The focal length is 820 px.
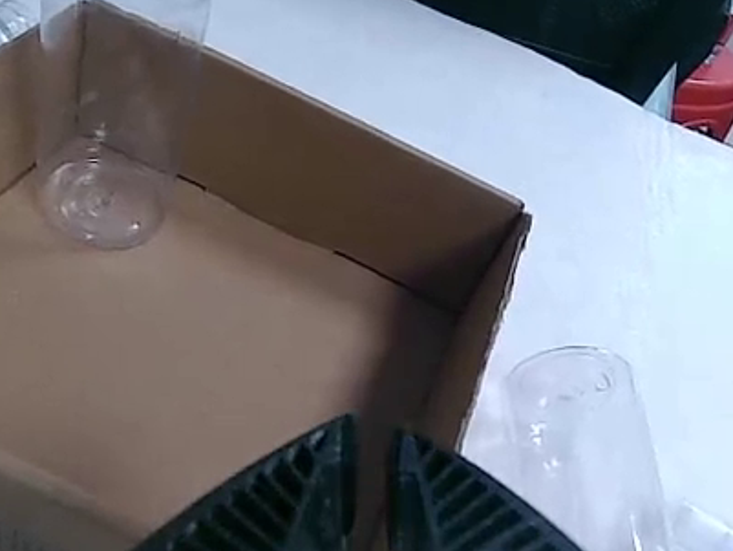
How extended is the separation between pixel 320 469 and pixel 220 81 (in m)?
0.163

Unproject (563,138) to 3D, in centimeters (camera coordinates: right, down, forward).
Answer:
(9.4, -6.5, 39.2)

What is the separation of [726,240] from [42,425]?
0.990ft

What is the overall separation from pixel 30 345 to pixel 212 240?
0.222 ft

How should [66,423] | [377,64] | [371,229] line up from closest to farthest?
1. [66,423]
2. [371,229]
3. [377,64]

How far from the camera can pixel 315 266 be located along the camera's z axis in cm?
27.7

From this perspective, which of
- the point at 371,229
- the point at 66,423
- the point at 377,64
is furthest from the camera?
the point at 377,64

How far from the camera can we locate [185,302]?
25.2cm

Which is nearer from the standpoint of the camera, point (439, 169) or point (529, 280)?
point (439, 169)

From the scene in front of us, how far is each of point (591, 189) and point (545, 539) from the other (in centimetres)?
28.8

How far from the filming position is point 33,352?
22.6 centimetres

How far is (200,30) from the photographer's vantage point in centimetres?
22.3

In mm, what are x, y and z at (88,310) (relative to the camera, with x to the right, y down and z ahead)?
(-79, 10, 240)

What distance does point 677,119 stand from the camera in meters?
1.327

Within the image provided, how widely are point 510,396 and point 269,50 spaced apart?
19.7cm

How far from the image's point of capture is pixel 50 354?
0.227 m

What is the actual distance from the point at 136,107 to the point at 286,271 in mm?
70

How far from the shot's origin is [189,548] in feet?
0.330

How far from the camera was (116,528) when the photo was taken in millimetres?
149

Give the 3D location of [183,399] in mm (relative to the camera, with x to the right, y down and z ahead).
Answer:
(-51, 34, 229)

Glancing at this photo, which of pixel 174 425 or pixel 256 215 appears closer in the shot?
pixel 174 425

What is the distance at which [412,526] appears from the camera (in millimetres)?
117
